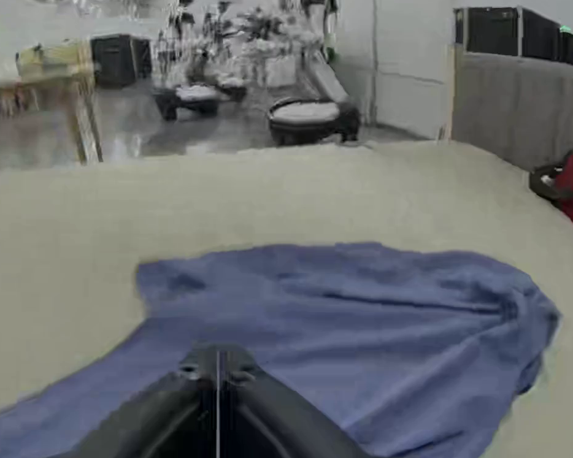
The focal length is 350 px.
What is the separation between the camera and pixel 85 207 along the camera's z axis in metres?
0.67

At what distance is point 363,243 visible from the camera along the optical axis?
575 millimetres

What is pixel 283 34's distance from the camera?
2.16 meters

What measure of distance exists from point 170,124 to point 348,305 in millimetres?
3610

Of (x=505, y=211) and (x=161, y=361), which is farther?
(x=505, y=211)

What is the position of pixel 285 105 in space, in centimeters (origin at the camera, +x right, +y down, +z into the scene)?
(1.3, -96.0, 261.1)

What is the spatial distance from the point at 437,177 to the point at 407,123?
2.45 m

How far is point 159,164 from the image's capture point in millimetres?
939

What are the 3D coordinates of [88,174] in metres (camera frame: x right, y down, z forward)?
(-0.552, -0.148, 0.858)

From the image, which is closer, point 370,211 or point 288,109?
point 370,211

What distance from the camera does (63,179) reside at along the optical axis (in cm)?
81.3

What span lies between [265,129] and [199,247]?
2.87m

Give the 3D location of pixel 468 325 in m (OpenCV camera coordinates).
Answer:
(0.225, 0.119, 0.388)

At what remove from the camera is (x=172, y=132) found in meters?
3.26

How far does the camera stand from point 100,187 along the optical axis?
0.77 metres

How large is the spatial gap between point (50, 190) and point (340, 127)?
2159mm

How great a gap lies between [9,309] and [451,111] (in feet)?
4.77

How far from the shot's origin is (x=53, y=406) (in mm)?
258

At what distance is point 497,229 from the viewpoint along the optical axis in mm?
643

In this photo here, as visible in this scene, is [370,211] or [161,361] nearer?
[161,361]

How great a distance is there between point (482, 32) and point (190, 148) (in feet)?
12.42

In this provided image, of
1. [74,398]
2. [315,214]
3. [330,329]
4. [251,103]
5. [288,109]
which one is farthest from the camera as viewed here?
[251,103]

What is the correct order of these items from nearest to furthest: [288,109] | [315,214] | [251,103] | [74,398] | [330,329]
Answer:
[74,398] → [330,329] → [315,214] → [288,109] → [251,103]
